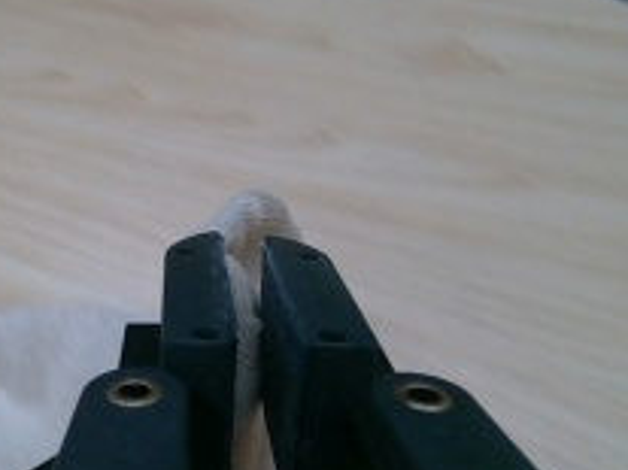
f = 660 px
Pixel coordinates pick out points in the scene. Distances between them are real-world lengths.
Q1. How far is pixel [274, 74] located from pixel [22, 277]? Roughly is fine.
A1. ~132 millimeters

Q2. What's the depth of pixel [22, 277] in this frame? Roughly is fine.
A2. ~194 millimeters

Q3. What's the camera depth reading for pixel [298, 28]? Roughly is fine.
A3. ~296 millimeters

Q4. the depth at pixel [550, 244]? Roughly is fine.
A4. ~211 millimeters

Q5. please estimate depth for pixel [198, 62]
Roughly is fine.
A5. ~277 millimeters

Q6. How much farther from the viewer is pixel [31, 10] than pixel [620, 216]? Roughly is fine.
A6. ~90 millimeters

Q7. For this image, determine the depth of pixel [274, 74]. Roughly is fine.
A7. ~272 millimeters

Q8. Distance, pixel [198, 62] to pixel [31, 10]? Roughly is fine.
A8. ~103 millimeters

